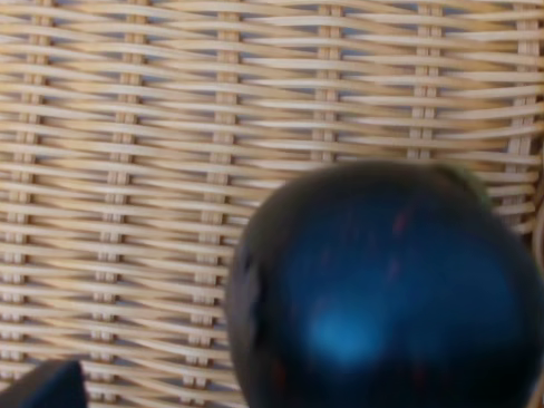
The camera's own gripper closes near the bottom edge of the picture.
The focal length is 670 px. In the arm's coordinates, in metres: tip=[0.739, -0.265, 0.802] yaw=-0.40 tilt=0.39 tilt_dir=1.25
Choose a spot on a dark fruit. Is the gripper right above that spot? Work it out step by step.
Dark fruit: at (389, 316)
Spot straight below the gripper: (346, 390)
Gap right in the picture ≈ 0.007 m
Gap up in the picture ≈ 0.015 m
Picture right, in the arm's axes = (cos(yaw), sin(yaw)) = (cos(-0.40), sin(-0.40)) = (0.921, -0.389)
Picture up, in the arm's axes = (-sin(yaw), cos(yaw)) = (0.389, 0.921)
Move = gap right × picture right + gap up × picture up = 0.007 × (0.921, -0.389) + 0.015 × (0.389, 0.921) = (0.012, 0.011) m
New position = tip + move = (0.739, -0.265) + (0.012, 0.011) = (0.751, -0.254) m
Distance to move = √(0.012² + 0.011²) = 0.016 m
Lined up (within 0.02 m)? 0.016 < 0.02, so yes
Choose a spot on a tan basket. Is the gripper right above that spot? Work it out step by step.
Tan basket: at (151, 85)
Spot straight below the gripper: (346, 390)
Gap right in the picture ≈ -0.051 m
Gap up in the picture ≈ 0.066 m
Picture right, in the arm's axes = (cos(yaw), sin(yaw)) = (cos(-0.40), sin(-0.40)) = (0.921, -0.389)
Picture up, in the arm's axes = (-sin(yaw), cos(yaw)) = (0.389, 0.921)
Move = gap right × picture right + gap up × picture up = -0.051 × (0.921, -0.389) + 0.066 × (0.389, 0.921) = (-0.021, 0.081) m
New position = tip + move = (0.739, -0.265) + (-0.021, 0.081) = (0.718, -0.184) m
Distance to move = √((-0.021)² + 0.081²) = 0.084 m
Lined up (within 0.02 m)? 0.084 ≥ 0.02, so no
